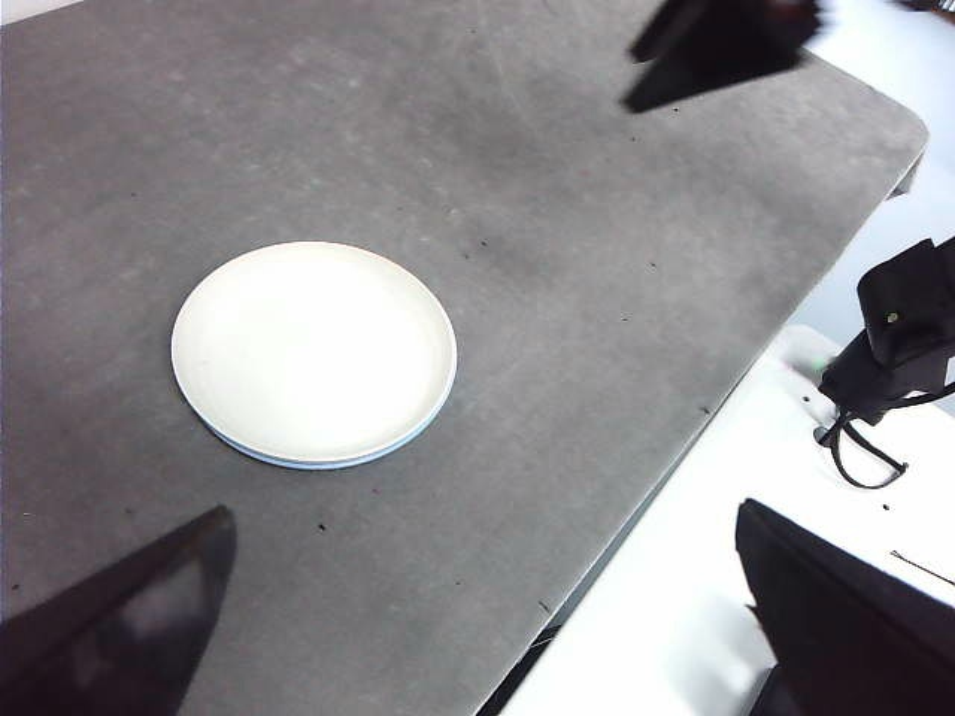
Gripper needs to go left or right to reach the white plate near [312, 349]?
left
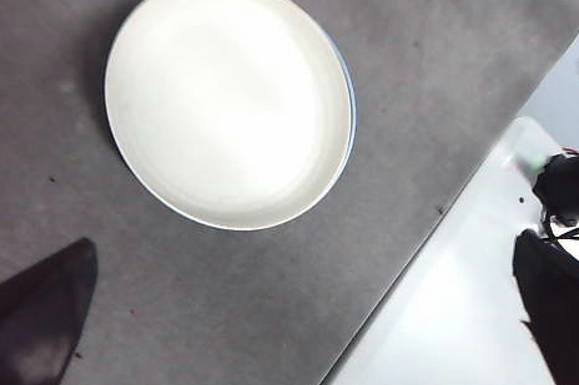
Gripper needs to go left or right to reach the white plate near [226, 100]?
left
